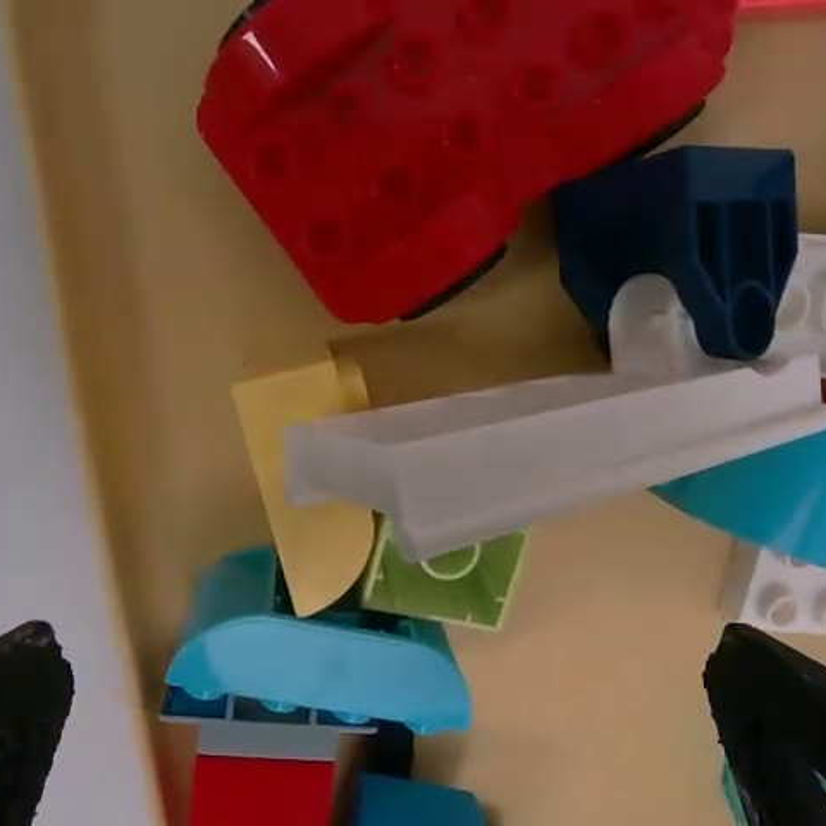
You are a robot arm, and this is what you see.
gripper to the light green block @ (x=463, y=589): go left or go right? Right
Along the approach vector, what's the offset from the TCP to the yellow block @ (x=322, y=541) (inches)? 1.4 in
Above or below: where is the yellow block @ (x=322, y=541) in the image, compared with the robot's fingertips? Above
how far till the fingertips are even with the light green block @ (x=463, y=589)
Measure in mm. 45 mm
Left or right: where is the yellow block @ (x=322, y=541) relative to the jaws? Left
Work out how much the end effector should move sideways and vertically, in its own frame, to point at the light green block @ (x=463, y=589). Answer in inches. 0.7 in right, 1.0 in down
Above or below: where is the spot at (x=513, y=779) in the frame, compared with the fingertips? Below
